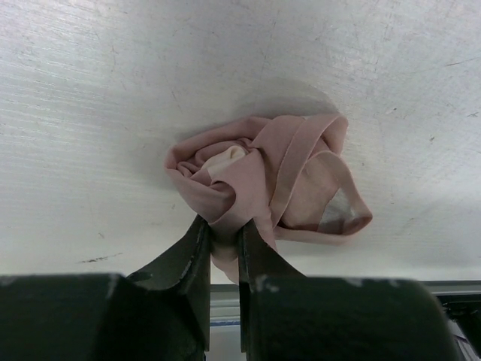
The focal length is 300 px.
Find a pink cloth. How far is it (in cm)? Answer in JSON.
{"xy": [276, 172], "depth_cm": 13.1}
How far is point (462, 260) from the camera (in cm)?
30.0
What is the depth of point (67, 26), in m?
0.09
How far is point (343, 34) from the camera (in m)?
0.10
